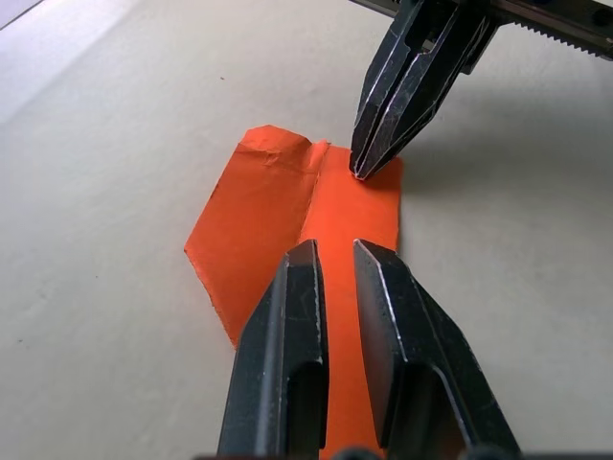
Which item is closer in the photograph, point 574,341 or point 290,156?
point 574,341

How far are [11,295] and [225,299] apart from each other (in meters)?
0.078

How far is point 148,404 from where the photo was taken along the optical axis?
11.4cm

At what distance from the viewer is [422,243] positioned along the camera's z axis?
149 millimetres

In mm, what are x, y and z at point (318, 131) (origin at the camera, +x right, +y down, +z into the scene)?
(6, -47, 184)

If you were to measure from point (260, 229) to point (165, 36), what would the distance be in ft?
0.542

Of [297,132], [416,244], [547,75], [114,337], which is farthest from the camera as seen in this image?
[547,75]

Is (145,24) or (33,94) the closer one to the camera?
(33,94)

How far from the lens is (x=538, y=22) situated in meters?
0.128

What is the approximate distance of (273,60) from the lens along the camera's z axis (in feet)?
0.724

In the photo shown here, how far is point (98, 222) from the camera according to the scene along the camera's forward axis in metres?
0.153

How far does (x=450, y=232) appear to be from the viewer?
0.153m

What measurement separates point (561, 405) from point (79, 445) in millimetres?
146

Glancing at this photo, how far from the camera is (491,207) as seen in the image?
6.34 inches

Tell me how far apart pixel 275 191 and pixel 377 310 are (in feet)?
0.307

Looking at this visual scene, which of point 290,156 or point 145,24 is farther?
point 145,24

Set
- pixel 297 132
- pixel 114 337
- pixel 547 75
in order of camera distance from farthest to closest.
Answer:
pixel 547 75, pixel 297 132, pixel 114 337

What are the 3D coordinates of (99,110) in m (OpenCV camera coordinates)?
(-0.107, -0.061, 0.193)

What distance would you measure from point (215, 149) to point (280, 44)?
3.80 inches

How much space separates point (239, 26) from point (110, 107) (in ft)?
0.334

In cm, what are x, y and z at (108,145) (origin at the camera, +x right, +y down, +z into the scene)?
(-9.5, -4.0, 17.9)

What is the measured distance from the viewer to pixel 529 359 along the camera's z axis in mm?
125

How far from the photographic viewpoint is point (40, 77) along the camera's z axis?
0.681 ft
